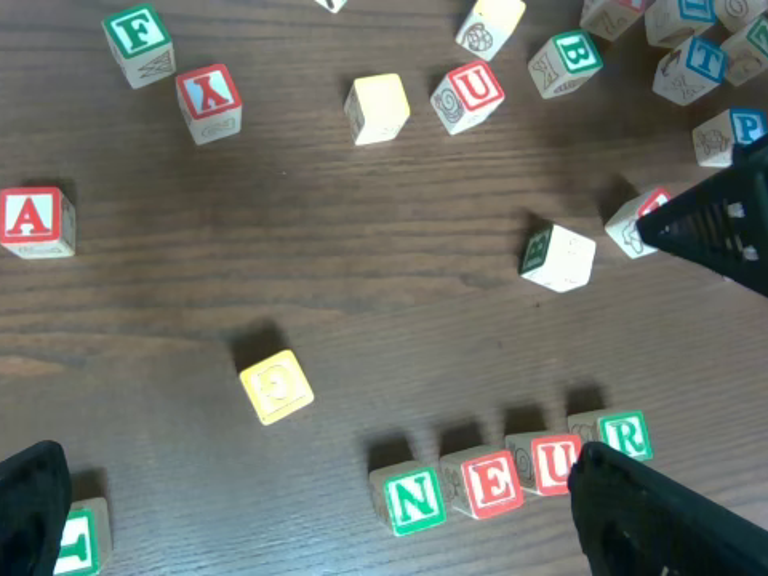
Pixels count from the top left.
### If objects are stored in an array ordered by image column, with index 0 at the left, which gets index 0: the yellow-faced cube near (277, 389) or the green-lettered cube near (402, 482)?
The yellow-faced cube

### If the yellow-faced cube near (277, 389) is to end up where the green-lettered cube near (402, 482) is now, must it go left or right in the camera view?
Right

